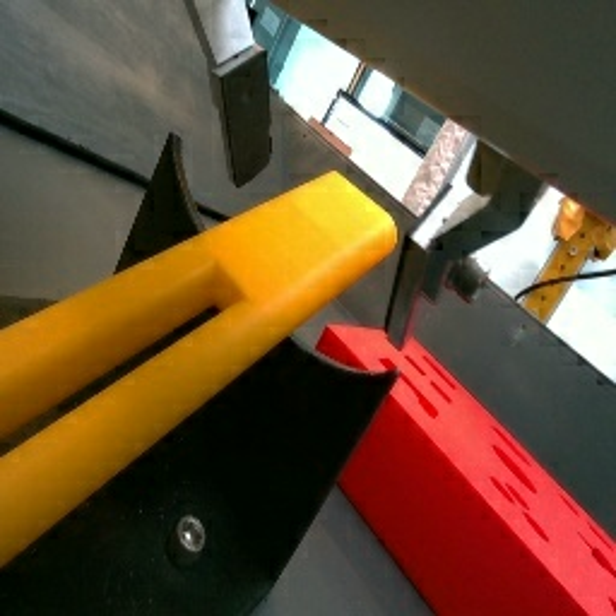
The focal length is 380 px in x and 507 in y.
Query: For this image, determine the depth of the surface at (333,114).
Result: From the lens, the surface at (333,114) is about 2.576 metres away.
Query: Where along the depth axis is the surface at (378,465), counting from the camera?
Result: In this image, the depth of the surface at (378,465) is roughly 0.199 metres.
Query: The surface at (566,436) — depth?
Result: In camera coordinates, the surface at (566,436) has a depth of 0.445 metres.
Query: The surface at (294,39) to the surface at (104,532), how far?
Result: The real-world distance between the surface at (294,39) and the surface at (104,532) is approximately 5.056 metres.
